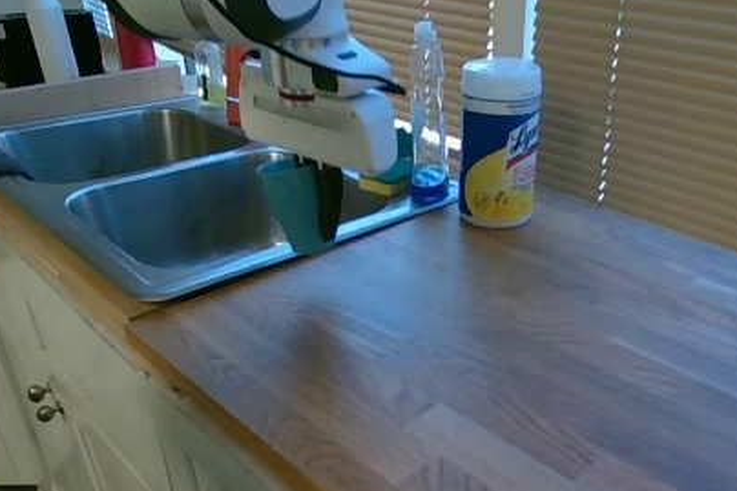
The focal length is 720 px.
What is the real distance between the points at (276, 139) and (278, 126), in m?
0.02
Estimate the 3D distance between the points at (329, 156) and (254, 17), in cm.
17.7
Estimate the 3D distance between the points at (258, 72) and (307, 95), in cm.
8.3
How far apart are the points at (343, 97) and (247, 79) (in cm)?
15.1
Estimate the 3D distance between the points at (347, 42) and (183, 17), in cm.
15.6
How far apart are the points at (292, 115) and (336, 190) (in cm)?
8.9
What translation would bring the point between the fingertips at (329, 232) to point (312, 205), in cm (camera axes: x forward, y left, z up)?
-2.2, 1.4, 2.7
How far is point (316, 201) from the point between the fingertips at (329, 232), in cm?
4.3
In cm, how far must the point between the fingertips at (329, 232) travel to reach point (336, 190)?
5.7
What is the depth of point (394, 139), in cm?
69.5
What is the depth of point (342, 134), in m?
0.70
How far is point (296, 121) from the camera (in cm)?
73.1
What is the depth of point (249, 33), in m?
0.57
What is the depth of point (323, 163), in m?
0.74
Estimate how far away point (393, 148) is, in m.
0.70
